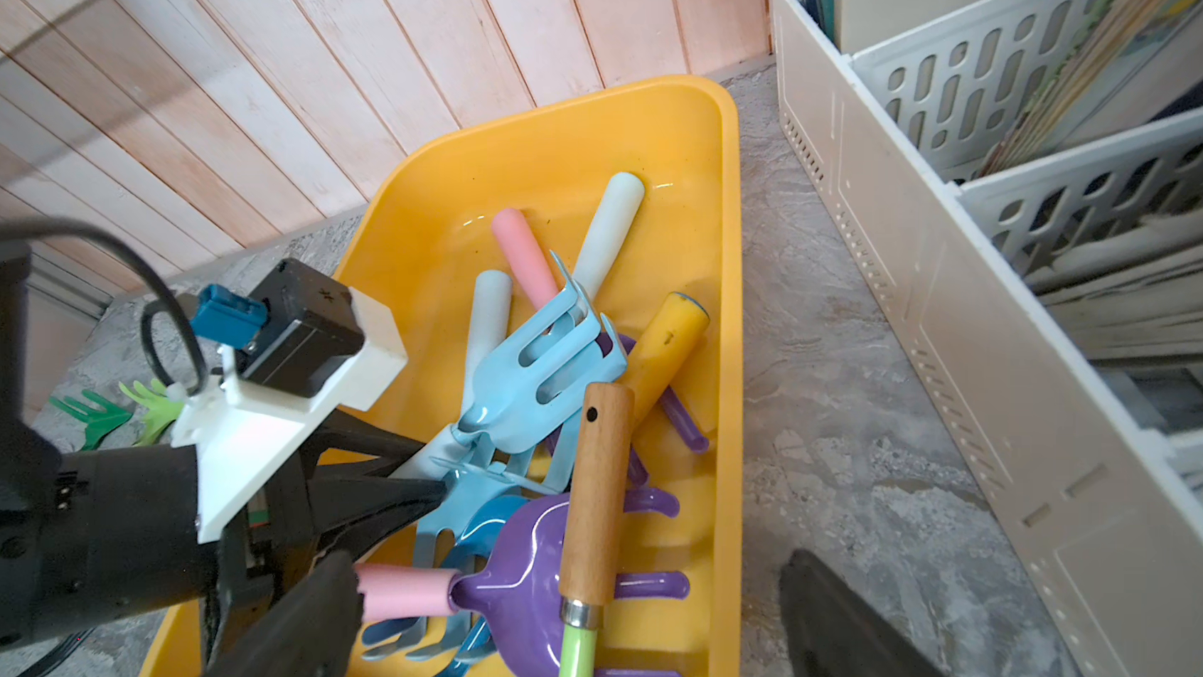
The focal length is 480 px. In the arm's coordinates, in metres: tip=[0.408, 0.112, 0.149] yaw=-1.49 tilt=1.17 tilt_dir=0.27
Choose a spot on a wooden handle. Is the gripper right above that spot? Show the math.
Wooden handle: at (603, 443)
Where the gripper would land: (710, 645)
Gap right in the picture ≈ -0.024 m
Gap up in the picture ≈ 0.064 m
Picture right, in the arm's axes = (cos(yaw), sin(yaw)) = (cos(-1.49), sin(-1.49)) = (0.081, -0.997)
Picture up, in the arm's axes = (-sin(yaw), cos(yaw)) = (0.997, 0.081)
Move = gap right * picture right + gap up * picture up = -0.024 * (0.081, -0.997) + 0.064 * (0.997, 0.081) = (0.062, 0.029) m
Goal = tip + move = (0.408, 0.112) + (0.062, 0.029) = (0.470, 0.141) m
Distance to move = sqrt(0.062^2 + 0.029^2) = 0.068 m
Lined up (within 0.02 m)? 0.068 >= 0.02, so no
